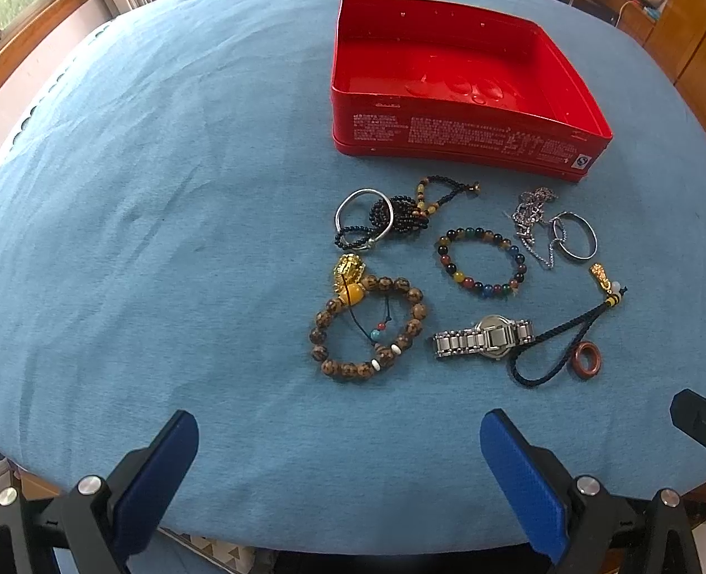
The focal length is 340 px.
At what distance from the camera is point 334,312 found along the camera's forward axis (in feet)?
0.76

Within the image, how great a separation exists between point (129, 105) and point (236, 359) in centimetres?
37.4

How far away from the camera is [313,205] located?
0.27 m

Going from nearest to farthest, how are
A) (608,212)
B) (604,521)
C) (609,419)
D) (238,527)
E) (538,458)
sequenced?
(604,521)
(538,458)
(238,527)
(609,419)
(608,212)

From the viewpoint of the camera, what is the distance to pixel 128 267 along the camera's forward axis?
0.25m

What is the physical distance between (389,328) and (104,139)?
399 mm

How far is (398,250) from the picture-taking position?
25.2cm

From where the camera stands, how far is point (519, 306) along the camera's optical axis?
0.779ft

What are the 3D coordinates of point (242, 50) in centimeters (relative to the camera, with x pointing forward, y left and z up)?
(35.7, 14.0, 31.7)

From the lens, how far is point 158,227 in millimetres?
262

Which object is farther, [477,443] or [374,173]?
[374,173]

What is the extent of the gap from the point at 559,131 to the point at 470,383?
0.21m

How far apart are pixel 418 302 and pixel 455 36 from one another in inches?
14.09

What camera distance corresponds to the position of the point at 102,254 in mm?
256

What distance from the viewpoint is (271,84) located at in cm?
32.3

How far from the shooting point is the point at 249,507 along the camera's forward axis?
0.19 m

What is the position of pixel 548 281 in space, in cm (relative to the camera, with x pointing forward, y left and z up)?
(24.4, -15.6, 0.7)

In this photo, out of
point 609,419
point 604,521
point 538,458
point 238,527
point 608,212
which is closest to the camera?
point 604,521

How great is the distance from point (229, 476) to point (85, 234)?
0.881 feet

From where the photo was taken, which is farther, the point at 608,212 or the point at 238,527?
the point at 608,212

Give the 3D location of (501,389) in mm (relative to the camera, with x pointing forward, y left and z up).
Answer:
(216, -105, -69)

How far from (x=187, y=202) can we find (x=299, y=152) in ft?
0.35
